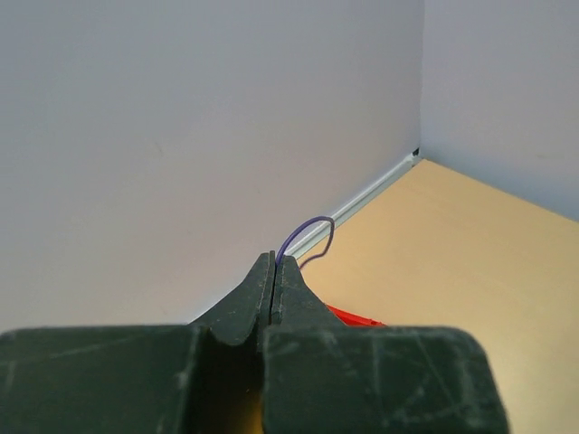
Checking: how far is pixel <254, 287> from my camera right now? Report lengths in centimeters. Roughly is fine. about 10 cm
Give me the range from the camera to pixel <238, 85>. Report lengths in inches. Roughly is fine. about 19 in
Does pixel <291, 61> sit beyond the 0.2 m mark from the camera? yes
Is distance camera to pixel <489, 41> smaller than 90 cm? yes
